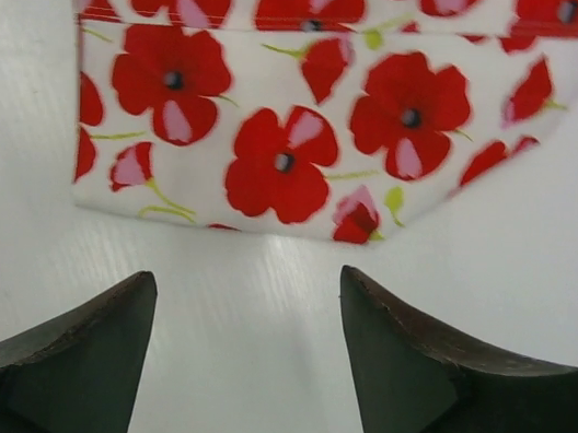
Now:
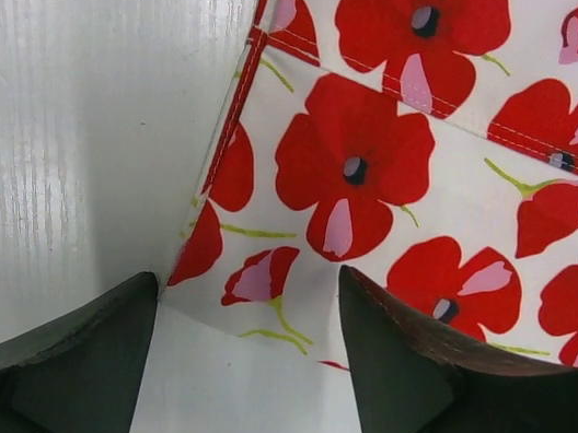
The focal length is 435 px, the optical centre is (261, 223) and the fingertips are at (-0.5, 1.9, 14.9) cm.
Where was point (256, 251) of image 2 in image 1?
[121, 149]
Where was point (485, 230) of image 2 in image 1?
[286, 93]
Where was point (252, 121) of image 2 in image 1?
[89, 68]
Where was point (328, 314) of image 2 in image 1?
[197, 187]
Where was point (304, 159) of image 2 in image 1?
[134, 81]
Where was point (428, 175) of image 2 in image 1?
[228, 69]
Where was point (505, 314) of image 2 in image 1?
[328, 150]
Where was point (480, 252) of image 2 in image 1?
[289, 110]
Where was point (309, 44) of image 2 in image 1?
[109, 11]
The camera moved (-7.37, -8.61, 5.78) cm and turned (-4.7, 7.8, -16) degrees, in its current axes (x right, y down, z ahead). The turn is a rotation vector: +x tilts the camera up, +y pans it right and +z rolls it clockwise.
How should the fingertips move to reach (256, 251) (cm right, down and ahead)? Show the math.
Same point in image 1: (121, 149)
Lens distortion: small
Corrected for the turn = (121, 149) rotated by (4.7, -7.8, 16) degrees = (83, 60)
Parallax in y = 60 - 251 = -191 px
Pixels from centre = 60 - 223 = -163 px
Depth = (focal length * move down - pixels from centre * move ahead) / parallax = (435 * (-8.61) - (-163) * 5.78) / (-191) = (-3745.35 - (-942.14)) / (-191) = -2803.21 / (-191) = 14.7 cm
Right of the camera = (x - centre x) * depth / focal length = (256 - 261) * 14.7 / 435 = -0.2 cm
Down from the camera = (y - centre y) * depth / focal length = (251 - 223) * 14.7 / 435 = 0.9 cm
Offset = (right, down, depth) - fingertips = (-0.2, 0.9, 14.7) - (-0.5, 1.9, 14.9) = (0.3, -1.0, -0.2) cm
Between the fingers? maybe
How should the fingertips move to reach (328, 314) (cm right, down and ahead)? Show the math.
Same point in image 1: (197, 187)
Lens distortion: small
Corrected for the turn = (197, 187) rotated by (4.7, -7.8, 16) degrees = (153, 124)
Parallax in y = 124 - 314 = -190 px
Pixels from centre = 124 - 223 = -99 px
Depth = (focal length * move down - pixels from centre * move ahead) / parallax = (435 * (-8.61) - (-99) * 5.78) / (-190) = (-3745.35 - (-572.22)) / (-190) = -3173.13 / (-190) = 16.7 cm
Right of the camera = (x - centre x) * depth / focal length = (328 - 261) * 16.7 / 435 = 2.6 cm
Down from the camera = (y - centre y) * depth / focal length = (314 - 223) * 16.7 / 435 = 3.5 cm
Offset = (right, down, depth) - fingertips = (2.6, 3.5, 16.7) - (-0.5, 1.9, 14.9) = (3.1, 1.6, 1.8) cm
Between the fingers? no
